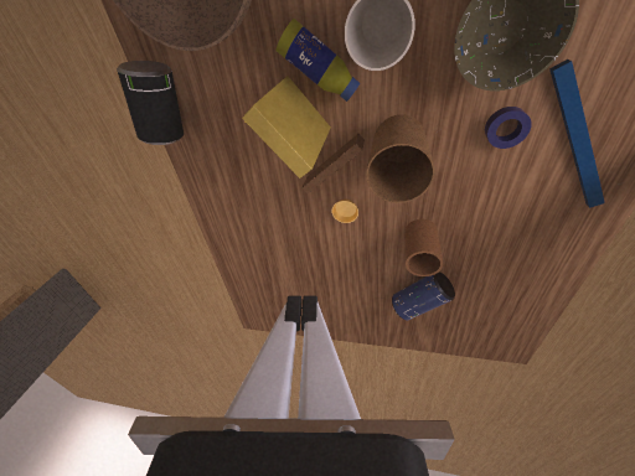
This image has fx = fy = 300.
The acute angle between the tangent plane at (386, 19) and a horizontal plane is 0 degrees.
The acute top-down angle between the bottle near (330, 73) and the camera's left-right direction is 34 degrees.
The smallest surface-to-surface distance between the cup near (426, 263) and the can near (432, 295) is 6.7 cm.
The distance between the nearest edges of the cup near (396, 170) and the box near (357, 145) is 1.3 cm.
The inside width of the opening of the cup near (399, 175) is 8.2 cm.
